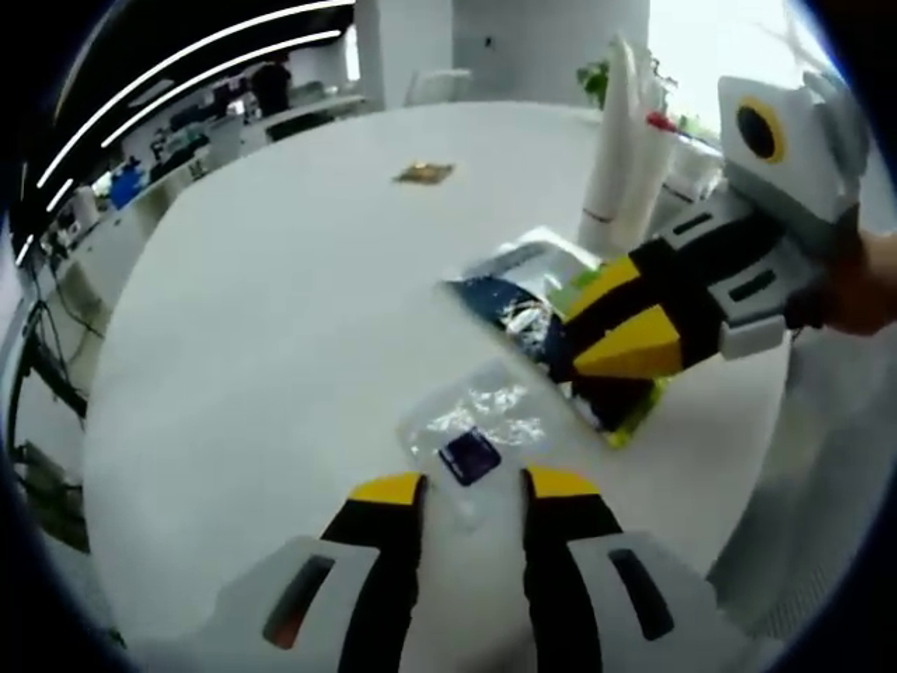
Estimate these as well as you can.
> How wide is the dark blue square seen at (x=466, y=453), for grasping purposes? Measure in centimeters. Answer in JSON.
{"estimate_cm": 2.3}
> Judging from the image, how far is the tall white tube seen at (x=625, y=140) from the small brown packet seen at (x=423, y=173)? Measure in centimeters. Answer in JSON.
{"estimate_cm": 26.2}
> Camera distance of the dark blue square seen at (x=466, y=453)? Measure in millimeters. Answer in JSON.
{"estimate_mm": 132}
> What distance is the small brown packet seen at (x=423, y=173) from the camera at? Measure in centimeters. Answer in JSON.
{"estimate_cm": 34.5}
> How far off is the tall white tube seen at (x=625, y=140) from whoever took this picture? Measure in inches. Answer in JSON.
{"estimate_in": 6.0}
